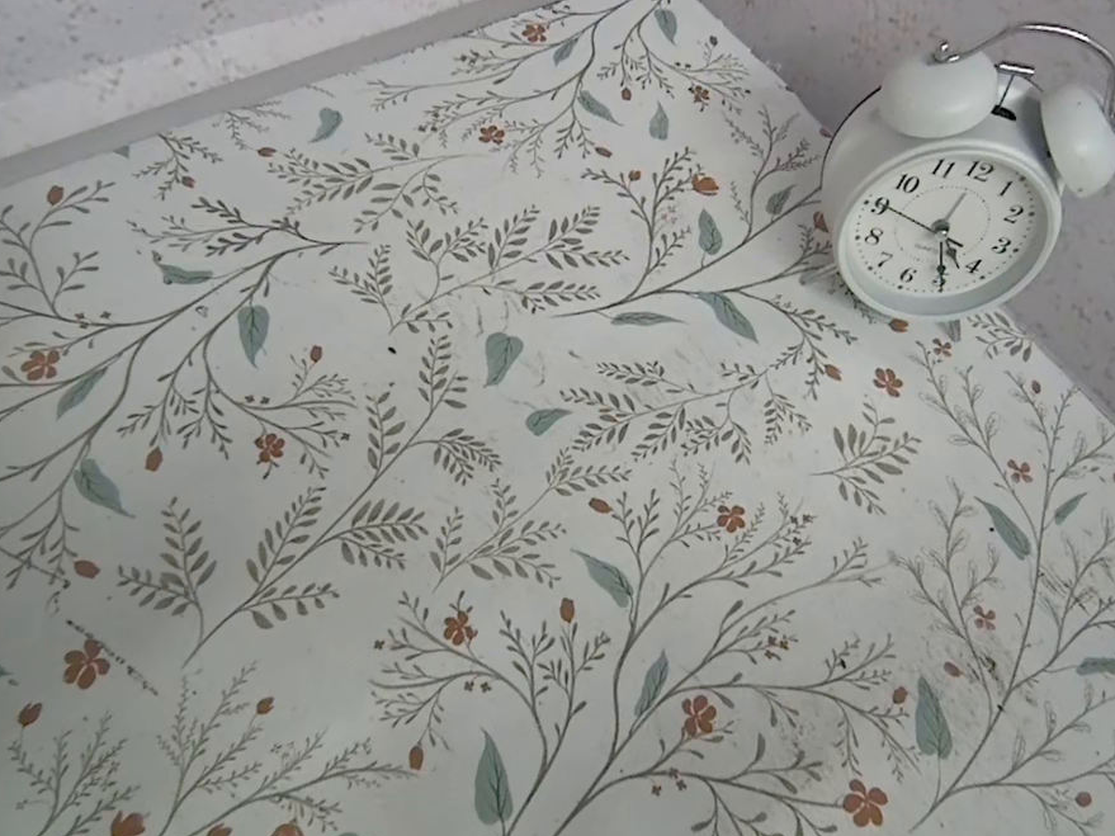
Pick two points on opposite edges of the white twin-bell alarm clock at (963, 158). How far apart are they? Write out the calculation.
Actual size ≈ 10.7 cm
Edges: (877, 91), (1059, 233)
Apparent size = sqrt((1059 - 877)^2 + (233 - 91)^2) = 231 px
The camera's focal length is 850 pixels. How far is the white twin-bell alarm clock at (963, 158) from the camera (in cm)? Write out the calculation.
Distance = focal length * actual size / apparent size = 850 * 10.7 / 231 = 39.4 cm
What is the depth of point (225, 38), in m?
0.48
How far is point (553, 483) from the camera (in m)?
0.38
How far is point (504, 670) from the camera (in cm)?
34.2
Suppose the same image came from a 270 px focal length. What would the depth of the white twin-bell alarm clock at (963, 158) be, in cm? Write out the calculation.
Distance = focal length * actual size / apparent size = 270 * 10.7 / 231 = 12.5 cm
